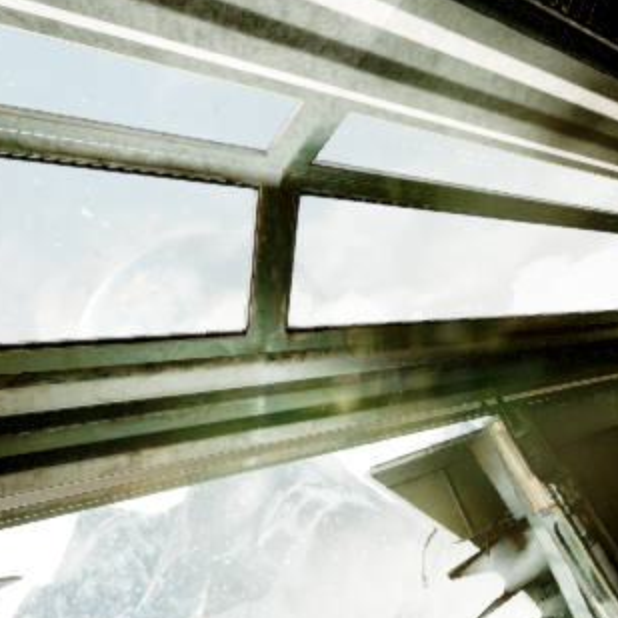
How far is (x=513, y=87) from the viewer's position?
2624 mm

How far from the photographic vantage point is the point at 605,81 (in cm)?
277

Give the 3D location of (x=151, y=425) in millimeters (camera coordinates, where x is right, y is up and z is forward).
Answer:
(-581, -456, 2600)

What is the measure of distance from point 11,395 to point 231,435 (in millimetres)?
852

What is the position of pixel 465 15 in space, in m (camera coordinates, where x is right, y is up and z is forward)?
(0.55, 1.00, 2.21)

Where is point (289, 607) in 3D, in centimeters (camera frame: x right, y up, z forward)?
(-126, -2177, 4621)

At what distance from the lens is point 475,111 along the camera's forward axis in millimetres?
2690

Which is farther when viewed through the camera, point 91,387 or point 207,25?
point 91,387

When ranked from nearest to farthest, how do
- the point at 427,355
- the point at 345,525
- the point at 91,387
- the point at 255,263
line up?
1. the point at 91,387
2. the point at 255,263
3. the point at 427,355
4. the point at 345,525

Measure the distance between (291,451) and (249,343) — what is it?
605mm

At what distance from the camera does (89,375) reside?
95.5 inches

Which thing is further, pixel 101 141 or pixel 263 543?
pixel 263 543

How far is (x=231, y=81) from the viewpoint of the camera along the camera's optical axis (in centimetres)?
219

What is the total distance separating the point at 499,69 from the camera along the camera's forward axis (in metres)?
2.50

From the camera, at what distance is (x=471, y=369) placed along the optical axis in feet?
12.1

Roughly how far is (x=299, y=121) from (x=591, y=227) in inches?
99.5

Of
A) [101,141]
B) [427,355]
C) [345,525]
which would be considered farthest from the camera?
[345,525]

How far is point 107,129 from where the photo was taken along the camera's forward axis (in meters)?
2.23

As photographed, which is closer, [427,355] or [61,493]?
[61,493]

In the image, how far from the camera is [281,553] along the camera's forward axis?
175 feet

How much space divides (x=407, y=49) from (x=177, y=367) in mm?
1448

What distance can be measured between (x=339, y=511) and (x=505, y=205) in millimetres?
51686

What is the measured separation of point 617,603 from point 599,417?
59.1 inches
